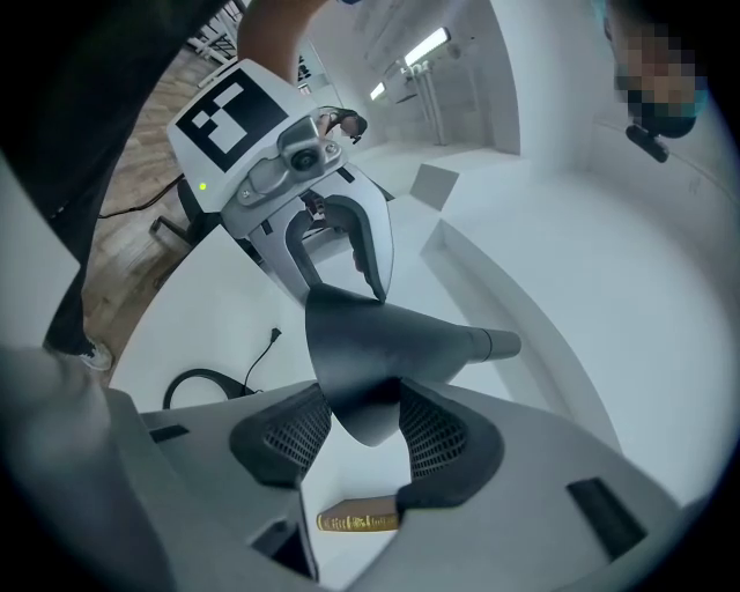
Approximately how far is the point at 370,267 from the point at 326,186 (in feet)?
0.236

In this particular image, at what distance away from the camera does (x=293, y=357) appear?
0.492 meters

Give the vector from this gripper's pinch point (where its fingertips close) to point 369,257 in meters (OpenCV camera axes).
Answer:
(0.007, -0.083, 0.032)

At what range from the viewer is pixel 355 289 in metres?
0.893

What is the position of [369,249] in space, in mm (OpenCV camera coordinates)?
(0, -36, 136)

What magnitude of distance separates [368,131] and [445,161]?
504.2 cm

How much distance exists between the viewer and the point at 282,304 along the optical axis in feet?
1.801

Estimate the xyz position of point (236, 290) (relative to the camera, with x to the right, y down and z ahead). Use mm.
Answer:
(-348, -9, 395)

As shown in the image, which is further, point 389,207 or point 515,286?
point 389,207

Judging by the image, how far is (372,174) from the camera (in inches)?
80.07

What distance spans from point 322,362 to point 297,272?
72mm

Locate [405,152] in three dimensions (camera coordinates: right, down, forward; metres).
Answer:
(0.628, -2.475, 2.510)

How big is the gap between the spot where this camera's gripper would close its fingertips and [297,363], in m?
0.473

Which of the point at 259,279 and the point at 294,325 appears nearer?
the point at 259,279

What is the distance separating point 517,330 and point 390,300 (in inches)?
20.68

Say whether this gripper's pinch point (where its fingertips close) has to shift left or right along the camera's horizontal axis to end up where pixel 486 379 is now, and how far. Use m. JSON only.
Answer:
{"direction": "right", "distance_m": 0.374}

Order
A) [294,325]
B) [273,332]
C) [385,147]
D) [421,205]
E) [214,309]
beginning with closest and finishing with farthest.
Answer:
[214,309], [273,332], [294,325], [421,205], [385,147]

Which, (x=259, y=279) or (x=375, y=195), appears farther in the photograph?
(x=259, y=279)

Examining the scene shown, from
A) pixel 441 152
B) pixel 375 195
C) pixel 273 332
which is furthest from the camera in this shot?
pixel 441 152

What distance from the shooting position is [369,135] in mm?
4037

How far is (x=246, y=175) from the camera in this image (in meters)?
0.094

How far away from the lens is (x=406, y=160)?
80.75 inches

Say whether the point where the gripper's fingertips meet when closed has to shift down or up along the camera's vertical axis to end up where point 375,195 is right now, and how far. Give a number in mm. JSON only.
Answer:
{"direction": "up", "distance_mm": 129}

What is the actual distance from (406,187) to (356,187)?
1518mm

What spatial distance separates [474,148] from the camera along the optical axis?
5.695 ft

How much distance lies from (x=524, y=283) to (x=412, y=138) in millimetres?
4902

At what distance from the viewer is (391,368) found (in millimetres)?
105
